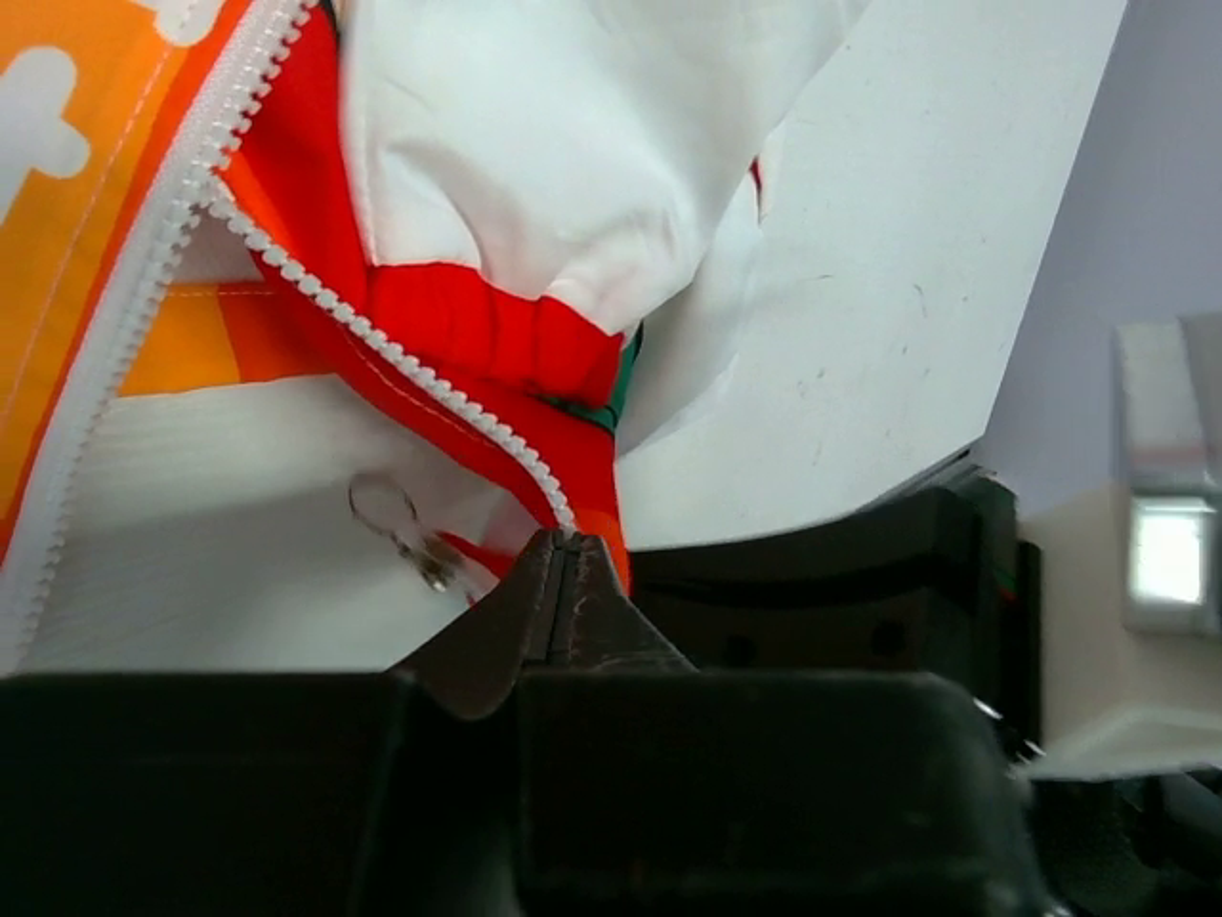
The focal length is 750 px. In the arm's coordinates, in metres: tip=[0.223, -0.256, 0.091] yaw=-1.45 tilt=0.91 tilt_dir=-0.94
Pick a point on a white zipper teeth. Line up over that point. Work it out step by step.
White zipper teeth: at (222, 209)
Where the gripper would land: (358, 437)
Offset right in the image ≈ -0.033 m
Offset up in the image ≈ 0.065 m
Image right, in the arm's axes = (cos(yaw), sin(yaw)) = (cos(-1.45), sin(-1.45)) = (0.121, -0.993)
Image up, in the arm's axes = (-sin(yaw), cos(yaw)) = (0.993, 0.121)
Move = offset right × image right + offset up × image up = -0.033 × (0.121, -0.993) + 0.065 × (0.993, 0.121) = (0.061, 0.041) m
New position = tip + move = (0.223, -0.256) + (0.061, 0.041) = (0.284, -0.215) m
Length of the move = √(0.061² + 0.041²) = 0.073 m
Lined up before moving (within 0.02 m)? 0.073 ≥ 0.02, so no
